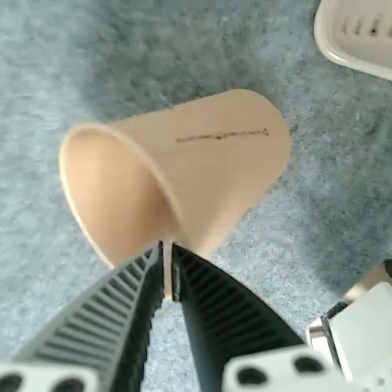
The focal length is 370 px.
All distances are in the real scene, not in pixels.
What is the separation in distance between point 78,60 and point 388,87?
0.163 m

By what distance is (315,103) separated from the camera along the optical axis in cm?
19.5

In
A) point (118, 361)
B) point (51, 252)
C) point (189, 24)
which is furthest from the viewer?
point (51, 252)

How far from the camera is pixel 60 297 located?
0.257 meters

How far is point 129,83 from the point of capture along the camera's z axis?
7.84 inches

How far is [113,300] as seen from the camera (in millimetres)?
99

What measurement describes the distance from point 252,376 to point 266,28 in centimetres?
16.5

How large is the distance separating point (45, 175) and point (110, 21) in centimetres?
9.5

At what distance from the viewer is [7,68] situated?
200 millimetres

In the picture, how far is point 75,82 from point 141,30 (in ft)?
0.148

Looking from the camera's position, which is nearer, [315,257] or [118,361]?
[118,361]

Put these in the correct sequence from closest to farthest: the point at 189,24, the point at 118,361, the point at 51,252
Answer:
the point at 118,361 → the point at 189,24 → the point at 51,252

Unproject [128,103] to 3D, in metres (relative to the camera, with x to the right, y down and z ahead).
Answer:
(-0.037, -0.051, 0.203)

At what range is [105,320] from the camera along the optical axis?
0.092m

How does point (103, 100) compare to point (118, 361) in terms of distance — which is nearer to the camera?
point (118, 361)

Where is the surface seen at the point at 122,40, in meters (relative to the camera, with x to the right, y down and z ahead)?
(-0.038, -0.080, 0.191)

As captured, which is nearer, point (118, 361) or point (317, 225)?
point (118, 361)

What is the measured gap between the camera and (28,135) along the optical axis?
0.214m

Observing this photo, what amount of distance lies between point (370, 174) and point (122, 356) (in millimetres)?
174

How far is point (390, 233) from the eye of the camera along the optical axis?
0.708 ft

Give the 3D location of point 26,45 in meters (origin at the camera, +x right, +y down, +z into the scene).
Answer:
(-0.088, -0.078, 0.194)

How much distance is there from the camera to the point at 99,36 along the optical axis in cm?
19.1

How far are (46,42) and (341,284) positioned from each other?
0.219m
